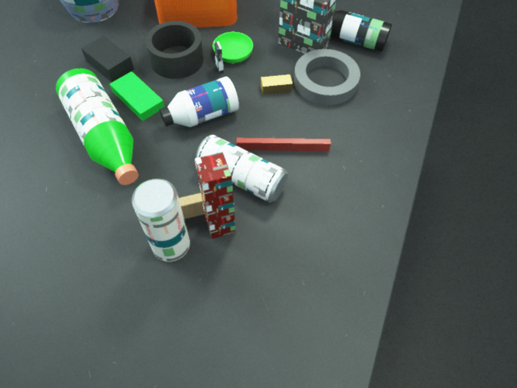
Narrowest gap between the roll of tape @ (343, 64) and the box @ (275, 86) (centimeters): 0.8 cm
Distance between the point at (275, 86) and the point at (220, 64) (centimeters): 10.9 cm
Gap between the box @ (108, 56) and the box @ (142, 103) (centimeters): 1.7 cm
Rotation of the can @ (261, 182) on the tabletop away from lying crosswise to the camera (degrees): 31 degrees
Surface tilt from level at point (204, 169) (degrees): 0 degrees
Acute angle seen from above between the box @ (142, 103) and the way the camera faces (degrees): 44 degrees
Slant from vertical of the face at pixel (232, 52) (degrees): 90 degrees
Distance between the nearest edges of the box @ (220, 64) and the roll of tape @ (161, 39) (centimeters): 2.6 cm
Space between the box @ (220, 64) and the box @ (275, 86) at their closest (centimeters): 7.4 cm
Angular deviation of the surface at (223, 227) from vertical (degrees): 0 degrees
